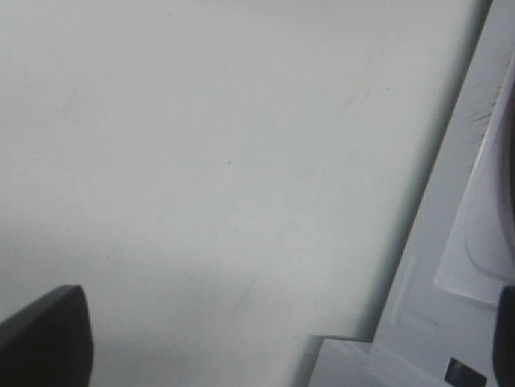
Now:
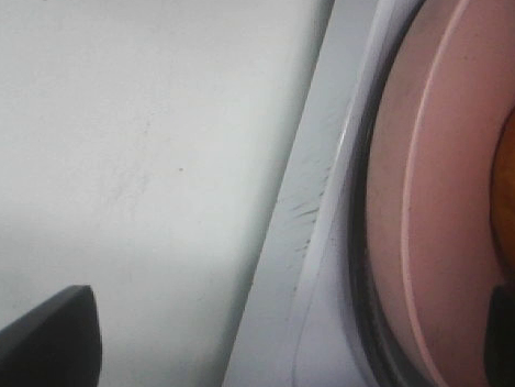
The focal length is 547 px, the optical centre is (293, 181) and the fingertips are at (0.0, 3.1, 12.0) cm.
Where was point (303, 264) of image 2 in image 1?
[479, 150]
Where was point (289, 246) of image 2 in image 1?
[466, 141]
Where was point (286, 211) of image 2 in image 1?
[461, 119]
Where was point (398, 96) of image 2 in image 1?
out of view
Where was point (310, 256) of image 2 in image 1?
[483, 146]
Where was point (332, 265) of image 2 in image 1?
[495, 158]
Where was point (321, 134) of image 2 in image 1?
[492, 64]
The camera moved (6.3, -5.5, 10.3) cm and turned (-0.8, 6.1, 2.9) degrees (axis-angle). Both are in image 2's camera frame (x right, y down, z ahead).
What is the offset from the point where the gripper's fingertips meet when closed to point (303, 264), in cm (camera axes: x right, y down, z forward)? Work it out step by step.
Same point in image 1: (479, 150)
Lens distortion: small
With the camera's turn undone = (479, 150) rotated by (0.8, -6.1, -2.9) degrees = (414, 136)
Disparity in y = 136 - 264 = -128 px
Pixels from centre = 136 - 181 = -45 px
Depth = (focal length * move down - pixels from centre * move ahead) / disparity = (547 * (-5.5) - (-45) * 10.3) / (-128) = (-3008.5 - (-463.5)) / (-128) = -2545 / (-128) = 19.9 cm
Right of the camera = (x - centre x) * depth / focal length = (303 - 293) * 19.9 / 547 = 0.4 cm
Down from the camera = (y - centre y) * depth / focal length = (264 - 181) * 19.9 / 547 = 3.0 cm
From the fingertips = (right, down, depth) - fingertips = (0.4, 3.0, 19.9) - (0.0, 3.1, 12.0) = (0.4, -0.1, 7.9) cm
Would closing now pinch that exact spot? no
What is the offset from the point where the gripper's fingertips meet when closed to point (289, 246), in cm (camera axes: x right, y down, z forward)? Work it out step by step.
Same point in image 1: (466, 141)
Lens distortion: small
With the camera's turn undone = (466, 141) rotated by (0.8, -6.1, -2.9) degrees = (402, 127)
Disparity in y = 127 - 246 = -119 px
Pixels from centre = 127 - 181 = -54 px
Depth = (focal length * move down - pixels from centre * move ahead) / disparity = (547 * (-5.5) - (-54) * 10.3) / (-119) = (-3008.5 - (-556.2)) / (-119) = -2452.3 / (-119) = 20.6 cm
Right of the camera = (x - centre x) * depth / focal length = (289 - 293) * 20.6 / 547 = -0.2 cm
Down from the camera = (y - centre y) * depth / focal length = (246 - 181) * 20.6 / 547 = 2.4 cm
From the fingertips = (right, down, depth) - fingertips = (-0.2, 2.4, 20.6) - (0.0, 3.1, 12.0) = (-0.2, -0.7, 8.6) cm
Would closing now pinch that exact spot? no
